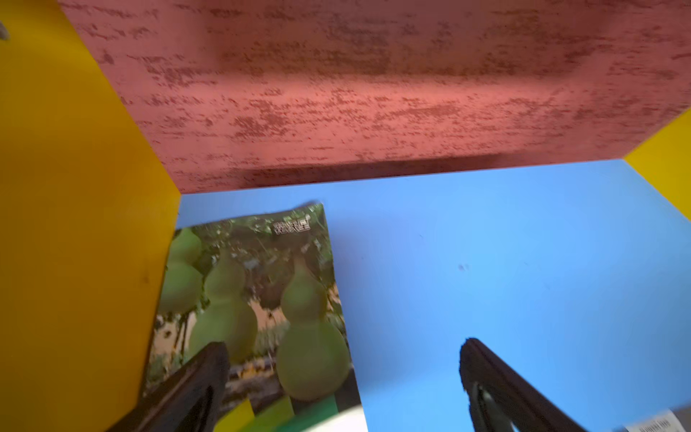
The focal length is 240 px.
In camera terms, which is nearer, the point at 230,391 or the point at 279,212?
the point at 230,391

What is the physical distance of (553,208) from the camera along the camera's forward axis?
9.22 inches

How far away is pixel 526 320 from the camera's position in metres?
0.173

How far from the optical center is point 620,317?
0.183m

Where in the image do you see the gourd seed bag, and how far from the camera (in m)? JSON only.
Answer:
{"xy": [262, 292], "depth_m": 0.160}

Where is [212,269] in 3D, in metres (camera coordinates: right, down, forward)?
(-0.089, 0.035, 0.165)

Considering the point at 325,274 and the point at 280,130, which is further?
the point at 280,130

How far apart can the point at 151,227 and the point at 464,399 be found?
0.710ft

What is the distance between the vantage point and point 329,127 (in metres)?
0.340

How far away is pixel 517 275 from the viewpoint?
0.630 feet

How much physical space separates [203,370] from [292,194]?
0.479ft

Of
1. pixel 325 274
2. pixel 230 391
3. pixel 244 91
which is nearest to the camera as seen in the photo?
pixel 230 391

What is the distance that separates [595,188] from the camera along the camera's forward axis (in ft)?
0.845

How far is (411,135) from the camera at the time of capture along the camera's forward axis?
37.8 cm

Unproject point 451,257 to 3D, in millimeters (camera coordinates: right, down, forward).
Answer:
(86, 33, 193)

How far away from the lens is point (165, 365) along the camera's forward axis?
13.5 cm

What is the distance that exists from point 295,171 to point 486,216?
280mm
